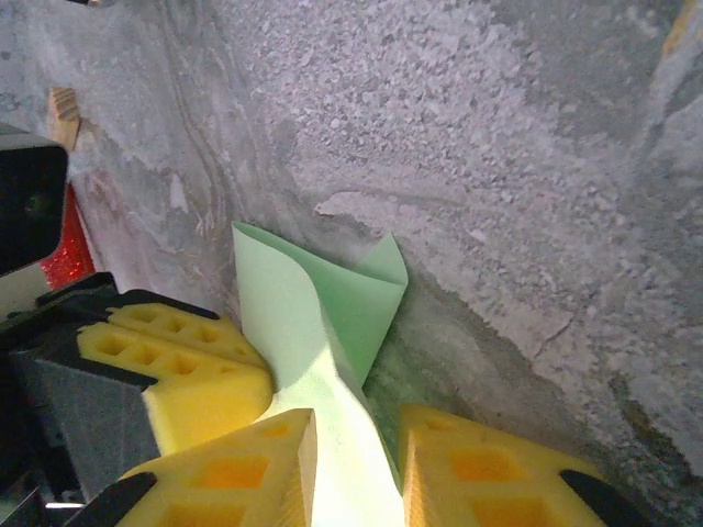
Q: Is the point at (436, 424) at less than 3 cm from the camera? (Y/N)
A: N.
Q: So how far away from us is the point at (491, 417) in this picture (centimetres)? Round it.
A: 9 cm.
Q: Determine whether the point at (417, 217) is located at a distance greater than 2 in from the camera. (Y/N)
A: Y.
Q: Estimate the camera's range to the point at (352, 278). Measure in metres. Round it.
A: 0.11 m.
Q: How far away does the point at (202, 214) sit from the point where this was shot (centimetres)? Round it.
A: 18 cm.
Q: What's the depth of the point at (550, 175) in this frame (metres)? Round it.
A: 0.07 m.
